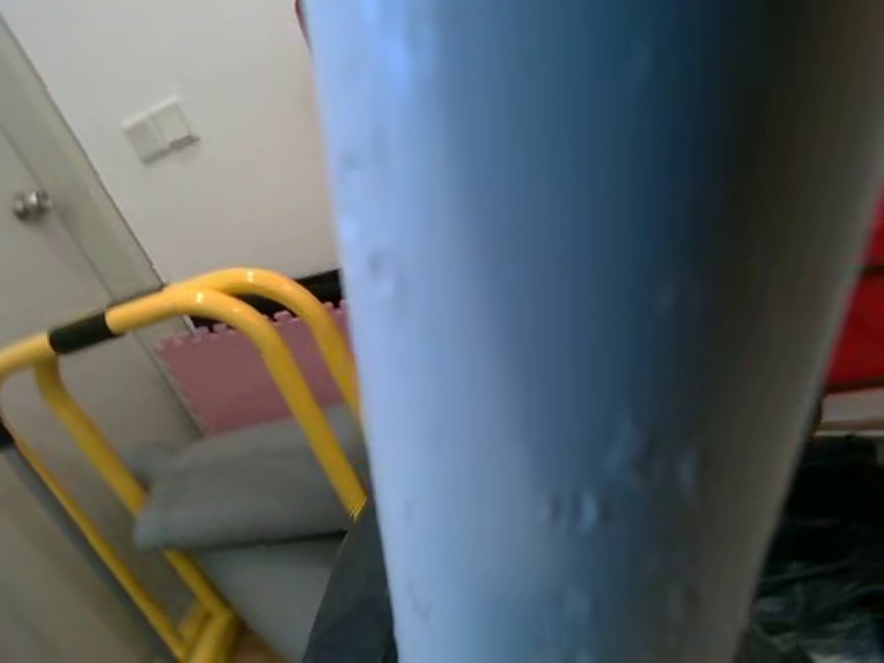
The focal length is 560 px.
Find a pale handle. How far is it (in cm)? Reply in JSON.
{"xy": [580, 344], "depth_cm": 5.9}
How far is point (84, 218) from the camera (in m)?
1.05
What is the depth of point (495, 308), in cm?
5.9
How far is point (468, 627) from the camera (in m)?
0.08
